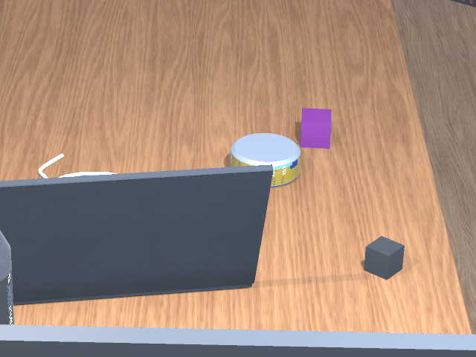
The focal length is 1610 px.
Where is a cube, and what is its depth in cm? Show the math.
Position in the image: (315, 128)
Edges: (315, 147), (317, 108)
Span in pixels = √((317 - 315)² + (147 - 108)²) = 39 px
Actual span ≈ 5.0 cm
Depth = focal length × actual span / span in pixels = 1610 × 5.0 / 39 = 206.4 cm
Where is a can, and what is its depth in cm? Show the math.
Position in the image: (268, 154)
Edges: (237, 140), (298, 172)
Span in pixels = √((298 - 237)² + (172 - 140)²) = 69 px
Actual span ≈ 8.6 cm
Depth = focal length × actual span / span in pixels = 1610 × 8.6 / 69 = 200.7 cm
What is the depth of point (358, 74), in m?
2.238
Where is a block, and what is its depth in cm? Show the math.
Position in the image: (384, 257)
Edges: (365, 250), (402, 265)
Span in pixels = √((402 - 365)² + (265 - 250)²) = 40 px
Actual span ≈ 4.5 cm
Depth = focal length × actual span / span in pixels = 1610 × 4.5 / 40 = 181.1 cm
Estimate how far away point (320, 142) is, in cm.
203.4
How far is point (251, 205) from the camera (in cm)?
163.5
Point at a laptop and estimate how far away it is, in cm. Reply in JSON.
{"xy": [134, 233], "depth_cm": 163.8}
